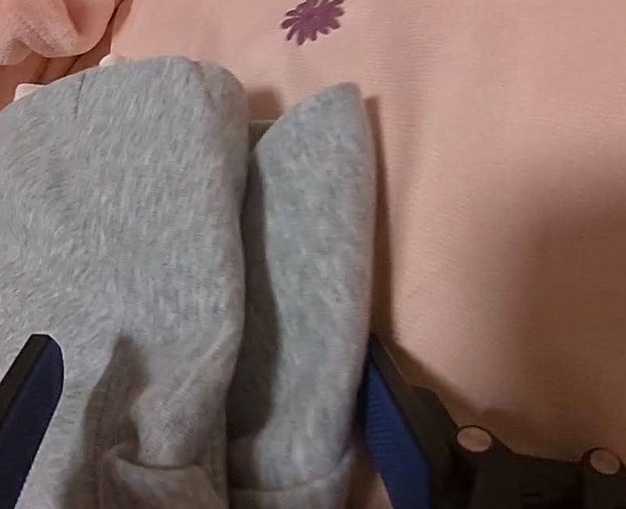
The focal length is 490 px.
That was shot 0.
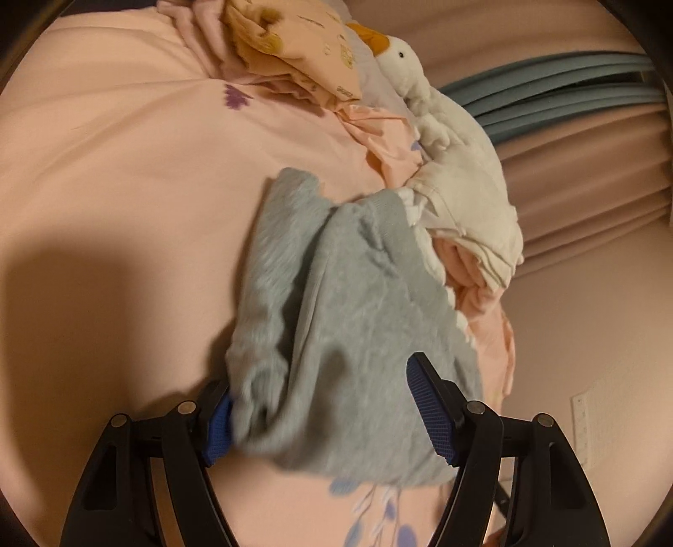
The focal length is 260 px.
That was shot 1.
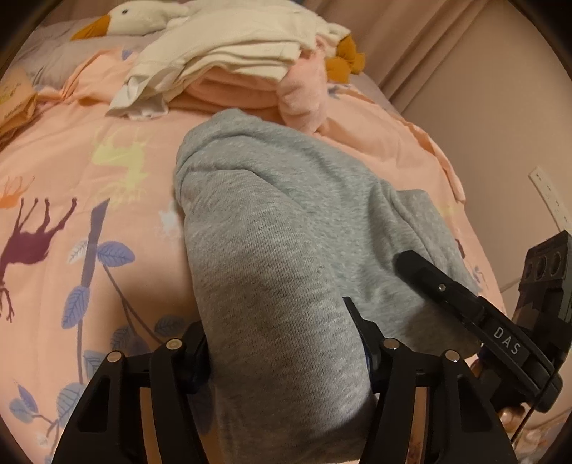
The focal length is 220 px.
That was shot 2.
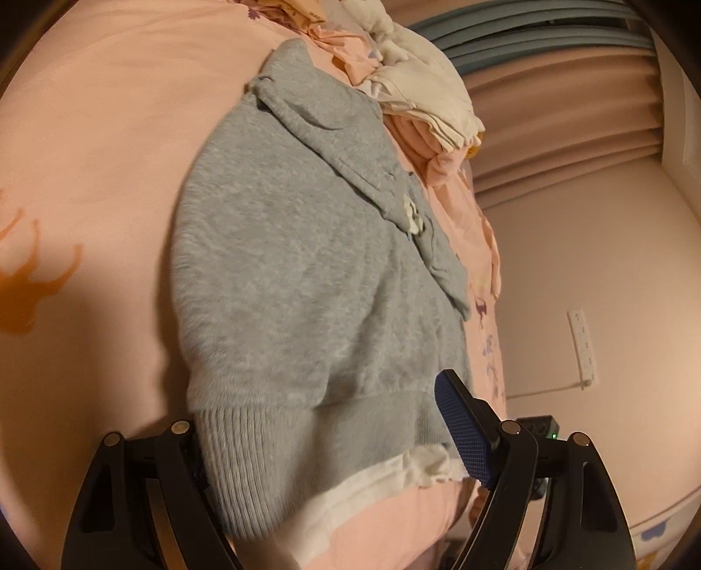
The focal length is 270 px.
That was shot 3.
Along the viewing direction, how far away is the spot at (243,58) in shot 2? 16.3 cm
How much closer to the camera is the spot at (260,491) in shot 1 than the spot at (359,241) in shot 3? 12.8 cm
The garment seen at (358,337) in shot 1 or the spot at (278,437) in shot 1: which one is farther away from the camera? The garment seen at (358,337) in shot 1
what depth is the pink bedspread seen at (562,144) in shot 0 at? 9.7 cm
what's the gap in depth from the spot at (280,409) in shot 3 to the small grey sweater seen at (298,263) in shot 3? 4.6 cm
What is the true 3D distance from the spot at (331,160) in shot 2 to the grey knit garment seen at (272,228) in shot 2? 9.9 cm
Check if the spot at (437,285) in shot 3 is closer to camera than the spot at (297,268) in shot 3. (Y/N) N
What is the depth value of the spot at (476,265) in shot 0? 10.2 cm
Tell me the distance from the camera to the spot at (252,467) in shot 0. 9.8 cm
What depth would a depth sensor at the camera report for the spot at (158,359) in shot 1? 7.6 cm
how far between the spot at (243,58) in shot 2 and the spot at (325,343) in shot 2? 25.1 cm
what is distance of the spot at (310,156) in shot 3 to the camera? 19.3 cm
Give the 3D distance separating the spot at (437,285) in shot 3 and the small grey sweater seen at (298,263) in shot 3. 28.5 cm
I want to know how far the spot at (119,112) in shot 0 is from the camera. 14.3 cm
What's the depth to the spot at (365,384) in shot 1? 14.3 cm
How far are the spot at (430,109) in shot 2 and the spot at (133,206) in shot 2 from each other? 151.3 cm
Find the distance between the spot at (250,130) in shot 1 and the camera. 14.2 cm
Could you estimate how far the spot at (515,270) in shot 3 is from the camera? 134.7 cm
